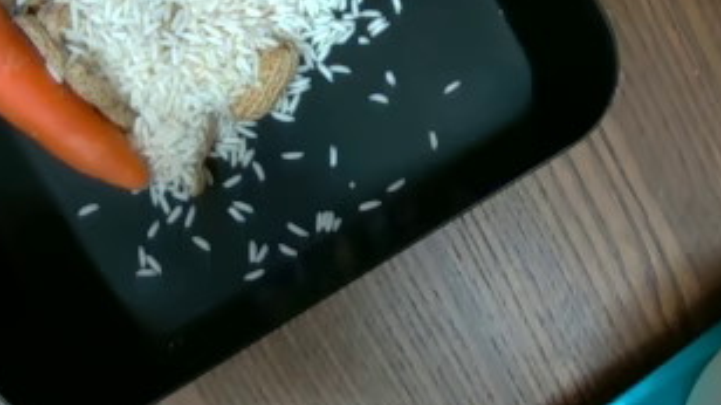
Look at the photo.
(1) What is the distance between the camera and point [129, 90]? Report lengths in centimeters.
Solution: Approximately 21.6 centimeters.
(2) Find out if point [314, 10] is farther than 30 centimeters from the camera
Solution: No
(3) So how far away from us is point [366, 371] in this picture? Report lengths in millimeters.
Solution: It's roughly 242 millimeters from the lens.
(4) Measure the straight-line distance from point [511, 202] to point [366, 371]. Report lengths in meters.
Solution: Looks like 0.072 meters.
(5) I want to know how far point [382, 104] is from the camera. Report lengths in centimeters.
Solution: It's about 23.7 centimeters away.
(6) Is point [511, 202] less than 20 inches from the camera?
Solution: Yes
